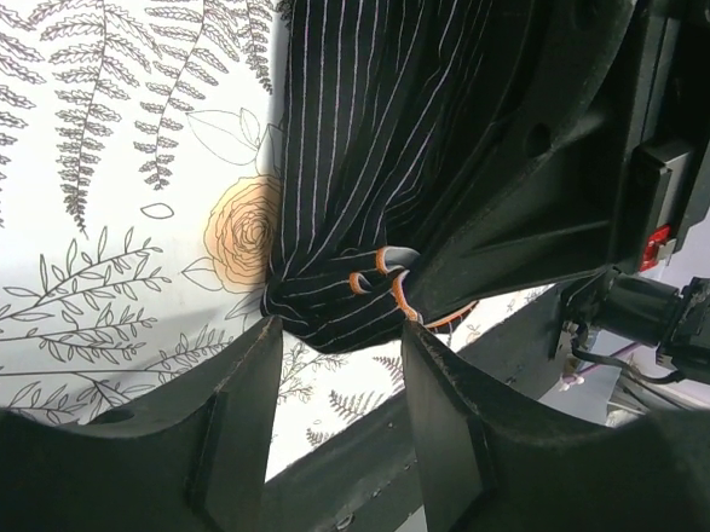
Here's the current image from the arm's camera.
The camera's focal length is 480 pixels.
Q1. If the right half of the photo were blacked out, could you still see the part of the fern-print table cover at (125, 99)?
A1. Yes.

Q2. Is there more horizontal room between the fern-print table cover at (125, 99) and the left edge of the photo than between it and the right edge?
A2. No.

